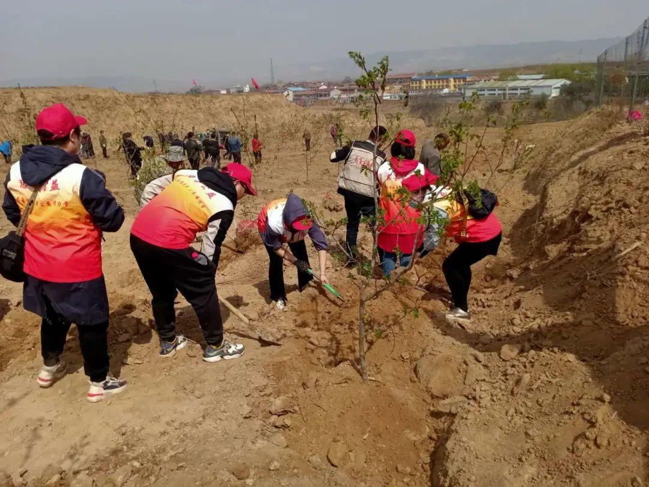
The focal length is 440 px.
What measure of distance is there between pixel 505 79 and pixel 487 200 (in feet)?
161

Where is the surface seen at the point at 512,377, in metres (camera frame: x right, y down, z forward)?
(1.19, 0.85, 2.76)

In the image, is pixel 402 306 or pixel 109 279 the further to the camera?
pixel 109 279

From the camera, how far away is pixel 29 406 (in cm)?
279

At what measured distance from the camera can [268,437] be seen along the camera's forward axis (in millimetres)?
2502

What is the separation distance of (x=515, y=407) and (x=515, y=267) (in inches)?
115

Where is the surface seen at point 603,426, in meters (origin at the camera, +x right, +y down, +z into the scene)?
(1.33, 0.88, 2.10)

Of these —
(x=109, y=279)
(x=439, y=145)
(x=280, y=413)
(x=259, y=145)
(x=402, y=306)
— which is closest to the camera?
(x=280, y=413)

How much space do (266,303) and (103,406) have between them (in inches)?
71.6

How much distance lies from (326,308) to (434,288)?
1.22 m

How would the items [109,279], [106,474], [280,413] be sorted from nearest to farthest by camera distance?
[106,474]
[280,413]
[109,279]

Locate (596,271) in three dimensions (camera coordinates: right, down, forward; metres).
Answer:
(2.25, 0.23, 3.62)

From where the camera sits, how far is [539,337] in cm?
317

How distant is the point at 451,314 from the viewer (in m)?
3.85

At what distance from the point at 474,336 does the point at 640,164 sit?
356cm

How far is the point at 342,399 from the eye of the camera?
275 centimetres

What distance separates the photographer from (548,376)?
8.57 feet

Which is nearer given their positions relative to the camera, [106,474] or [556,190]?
[106,474]

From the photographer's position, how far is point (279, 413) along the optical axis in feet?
8.75

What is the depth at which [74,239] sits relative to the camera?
98.3 inches

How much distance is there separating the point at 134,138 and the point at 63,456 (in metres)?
24.7

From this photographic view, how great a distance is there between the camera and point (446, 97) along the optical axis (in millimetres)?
36906
